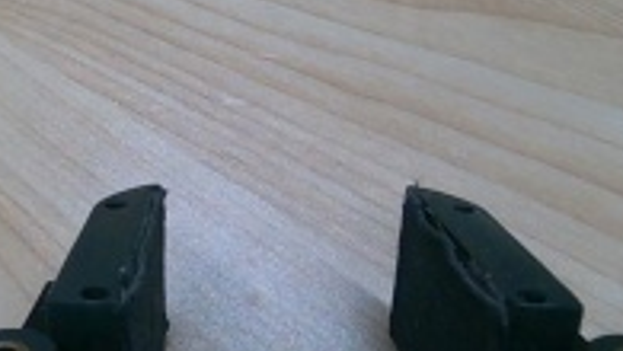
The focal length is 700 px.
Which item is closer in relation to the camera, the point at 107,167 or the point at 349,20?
the point at 107,167

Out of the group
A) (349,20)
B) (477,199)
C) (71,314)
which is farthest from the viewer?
(349,20)

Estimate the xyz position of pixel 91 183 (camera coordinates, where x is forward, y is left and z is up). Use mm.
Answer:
(122, 40, -1)

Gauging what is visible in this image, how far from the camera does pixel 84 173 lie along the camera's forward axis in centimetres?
12.3

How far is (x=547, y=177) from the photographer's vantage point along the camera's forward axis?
0.134 m

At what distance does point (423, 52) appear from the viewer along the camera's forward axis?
152 millimetres

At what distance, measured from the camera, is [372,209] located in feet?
0.410

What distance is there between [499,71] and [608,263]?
0.047 m

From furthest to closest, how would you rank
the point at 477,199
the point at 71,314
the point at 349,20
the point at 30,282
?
the point at 349,20, the point at 477,199, the point at 30,282, the point at 71,314

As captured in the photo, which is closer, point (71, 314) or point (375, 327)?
point (71, 314)

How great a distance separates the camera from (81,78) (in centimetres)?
13.8

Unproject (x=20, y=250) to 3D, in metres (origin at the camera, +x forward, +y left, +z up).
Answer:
(0.111, 0.049, -0.013)

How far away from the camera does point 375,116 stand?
0.139m

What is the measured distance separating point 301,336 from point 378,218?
0.088 feet

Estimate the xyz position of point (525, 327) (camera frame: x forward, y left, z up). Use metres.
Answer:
(0.069, -0.020, -0.015)

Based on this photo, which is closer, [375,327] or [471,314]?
[471,314]

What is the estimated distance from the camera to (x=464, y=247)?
0.261 feet

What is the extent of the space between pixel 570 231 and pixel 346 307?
43 millimetres

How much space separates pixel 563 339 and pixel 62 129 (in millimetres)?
96

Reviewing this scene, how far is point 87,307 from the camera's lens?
6.7cm

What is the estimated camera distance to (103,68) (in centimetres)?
14.0

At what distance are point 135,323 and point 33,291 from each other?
0.141 ft

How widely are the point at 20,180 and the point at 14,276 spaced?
20mm
